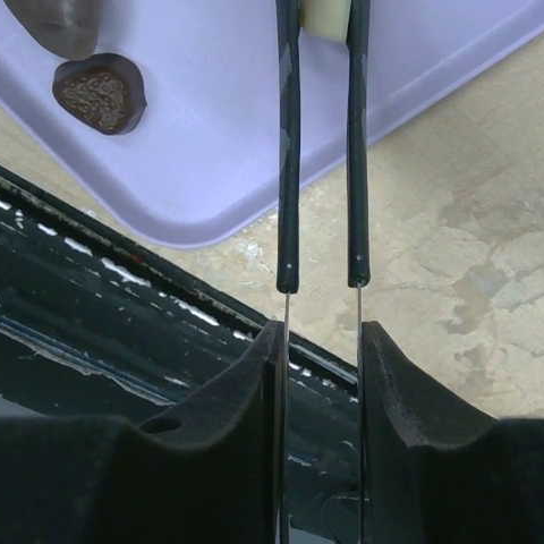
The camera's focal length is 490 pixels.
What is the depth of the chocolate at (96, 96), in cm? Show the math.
True size ≈ 2.9 cm
Endpoints: (83, 123), (117, 55)
Size in pixels = √((117 − 83)² + (123 − 55)²) = 76 px
Depth = focal length × true size ÷ size in pixels = 490 × 2.9 ÷ 76 = 18.7 cm
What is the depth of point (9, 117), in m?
0.200
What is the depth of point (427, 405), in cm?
8.4
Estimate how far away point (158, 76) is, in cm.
19.4
